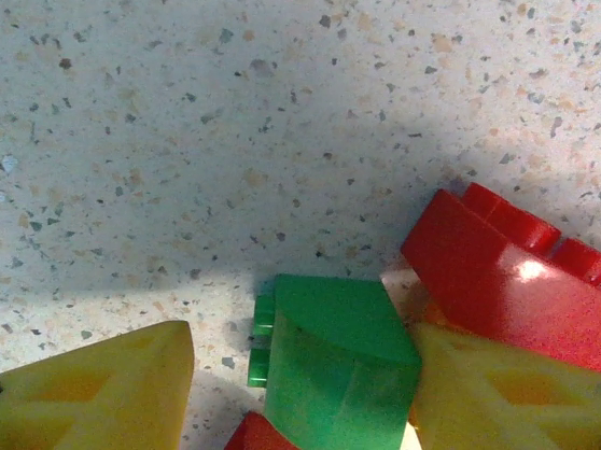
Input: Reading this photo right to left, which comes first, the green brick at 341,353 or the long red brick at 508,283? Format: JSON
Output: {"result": "the long red brick"}
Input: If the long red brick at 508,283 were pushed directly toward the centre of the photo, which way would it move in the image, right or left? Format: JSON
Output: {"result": "left"}
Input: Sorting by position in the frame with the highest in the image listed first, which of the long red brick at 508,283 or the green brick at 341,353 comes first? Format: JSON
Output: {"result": "the long red brick"}
